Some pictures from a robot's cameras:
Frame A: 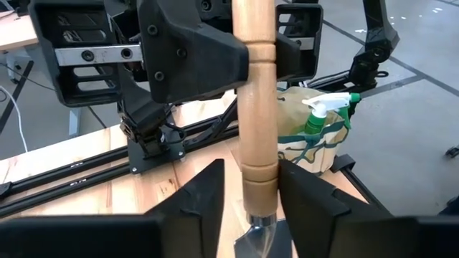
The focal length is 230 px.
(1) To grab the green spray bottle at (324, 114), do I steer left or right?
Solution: right
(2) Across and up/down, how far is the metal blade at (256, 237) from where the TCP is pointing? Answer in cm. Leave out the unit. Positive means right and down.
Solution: [0.2, 2.9]
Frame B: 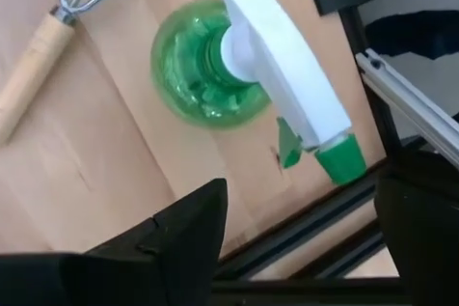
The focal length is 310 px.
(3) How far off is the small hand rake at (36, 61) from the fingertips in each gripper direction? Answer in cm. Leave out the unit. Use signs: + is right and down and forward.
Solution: [-15.9, -3.6, 10.0]
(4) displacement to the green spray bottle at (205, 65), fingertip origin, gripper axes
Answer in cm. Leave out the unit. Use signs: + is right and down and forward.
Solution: [-4.9, -3.5, 7.8]
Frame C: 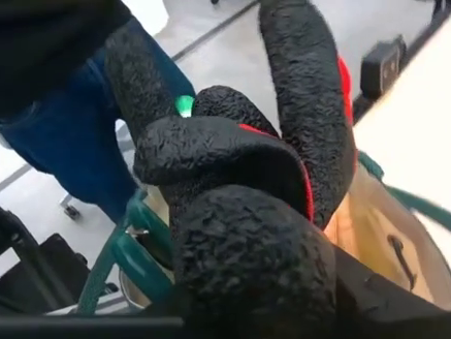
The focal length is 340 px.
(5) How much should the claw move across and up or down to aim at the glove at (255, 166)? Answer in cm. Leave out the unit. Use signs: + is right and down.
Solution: [-0.7, -3.1]
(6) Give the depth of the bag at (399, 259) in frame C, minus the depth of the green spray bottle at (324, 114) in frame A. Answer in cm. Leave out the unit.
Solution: -27.0
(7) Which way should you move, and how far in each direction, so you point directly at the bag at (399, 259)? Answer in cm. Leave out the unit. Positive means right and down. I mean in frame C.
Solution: [6.4, 3.1]
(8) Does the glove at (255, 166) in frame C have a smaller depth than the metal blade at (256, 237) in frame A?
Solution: yes
